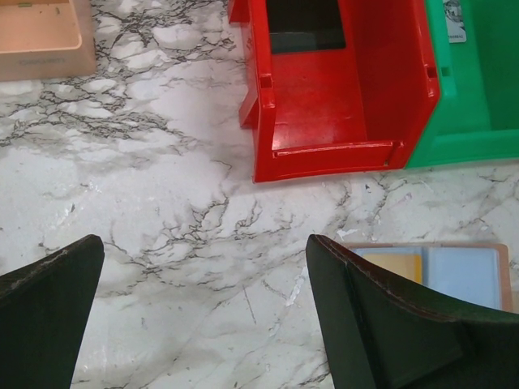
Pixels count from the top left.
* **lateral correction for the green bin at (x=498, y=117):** right
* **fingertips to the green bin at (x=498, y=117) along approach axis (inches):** 7
